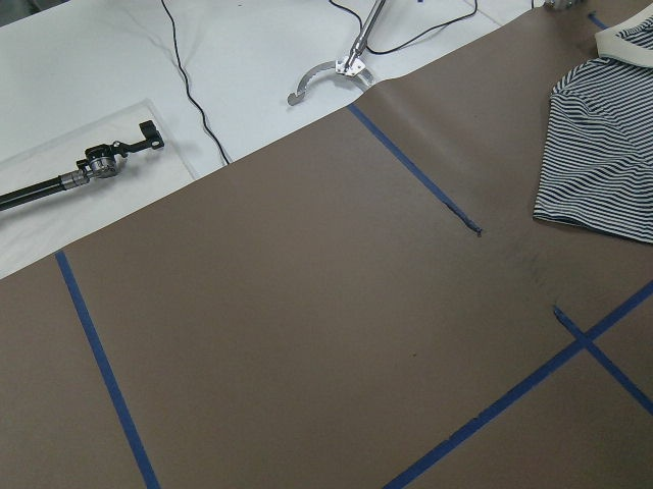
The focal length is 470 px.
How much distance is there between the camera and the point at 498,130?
0.604 metres

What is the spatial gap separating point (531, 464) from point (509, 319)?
0.438 ft

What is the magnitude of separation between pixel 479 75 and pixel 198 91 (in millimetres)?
463

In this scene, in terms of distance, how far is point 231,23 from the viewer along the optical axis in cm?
91.3

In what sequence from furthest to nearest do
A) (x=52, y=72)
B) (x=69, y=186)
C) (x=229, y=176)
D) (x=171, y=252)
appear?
(x=52, y=72)
(x=69, y=186)
(x=229, y=176)
(x=171, y=252)

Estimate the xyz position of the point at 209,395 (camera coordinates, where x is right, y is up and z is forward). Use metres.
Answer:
(-0.111, -0.141, 0.450)

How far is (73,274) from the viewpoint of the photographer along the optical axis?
0.523 m

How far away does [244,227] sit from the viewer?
546mm

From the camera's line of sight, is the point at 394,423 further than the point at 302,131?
No

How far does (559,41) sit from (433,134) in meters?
0.270

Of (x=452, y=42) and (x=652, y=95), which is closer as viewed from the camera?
(x=652, y=95)

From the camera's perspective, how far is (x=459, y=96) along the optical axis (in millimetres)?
639

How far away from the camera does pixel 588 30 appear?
0.697m

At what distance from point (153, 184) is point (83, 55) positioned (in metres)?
0.364

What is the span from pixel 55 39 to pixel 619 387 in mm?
1066

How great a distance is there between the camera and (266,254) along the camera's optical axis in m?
0.527

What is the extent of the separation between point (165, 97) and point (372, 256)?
0.516 meters

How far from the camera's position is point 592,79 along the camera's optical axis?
63.7cm

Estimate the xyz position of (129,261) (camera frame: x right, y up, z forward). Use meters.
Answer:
(-0.221, -0.016, 0.530)

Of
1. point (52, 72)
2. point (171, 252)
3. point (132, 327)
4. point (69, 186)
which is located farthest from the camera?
point (52, 72)

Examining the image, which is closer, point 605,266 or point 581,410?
point 581,410

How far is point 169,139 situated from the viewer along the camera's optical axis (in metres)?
0.765

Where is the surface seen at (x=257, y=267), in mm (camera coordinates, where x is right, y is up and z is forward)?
(-76, -22, 518)
